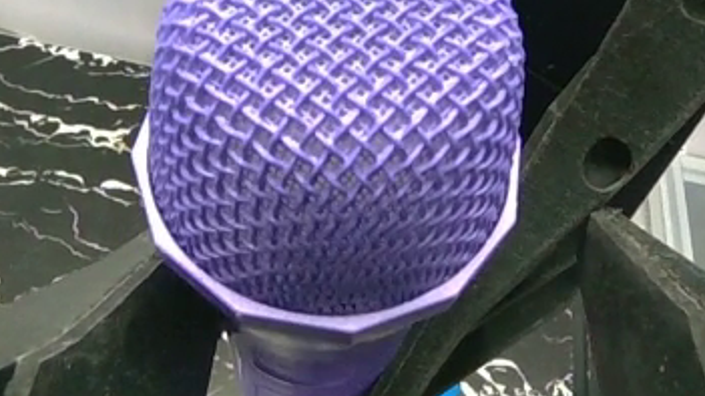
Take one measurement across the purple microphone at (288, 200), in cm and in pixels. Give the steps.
True size ≈ 4.5 cm
Edges: (143, 192), (516, 215)
Apparent size = √((516 − 143)² + (215 − 192)²) = 374 px
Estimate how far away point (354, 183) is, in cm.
7.8
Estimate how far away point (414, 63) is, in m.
0.08
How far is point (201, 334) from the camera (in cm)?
8.3
